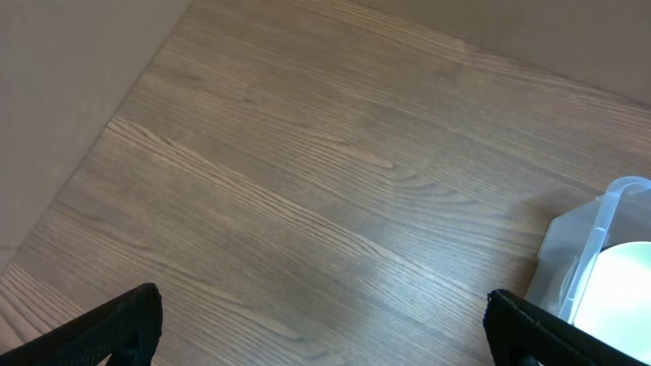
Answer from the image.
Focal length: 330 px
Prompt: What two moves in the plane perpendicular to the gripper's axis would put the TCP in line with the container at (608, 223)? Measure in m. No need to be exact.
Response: right: 0.29; down: 0.11

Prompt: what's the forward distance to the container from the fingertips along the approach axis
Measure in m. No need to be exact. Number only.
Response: 0.22

